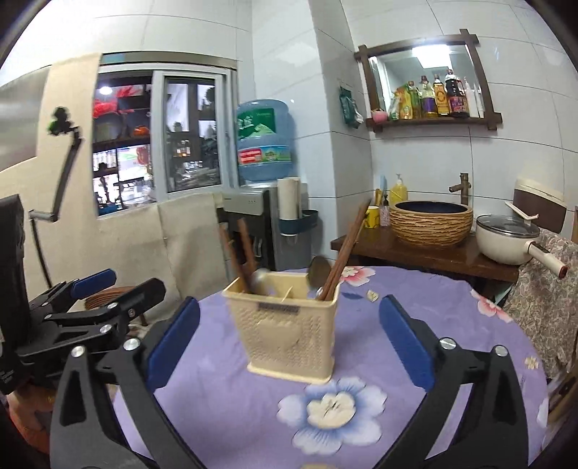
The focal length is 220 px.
**the depth at pixel 209,176?**
43.7 in

**What's the distance from my viewpoint to pixel 344,51?**
36.2 in

**How much further from the camera does pixel 328,140 appear to be than pixel 226,293?**
25.1 in

**depth from camera for pixel 192,368**
12.0 in

**Could you estimate how far pixel 217,58 is from the camera?**
36.5 in

**Can you measure pixel 192,368 to pixel 209,176?**
39.4 in

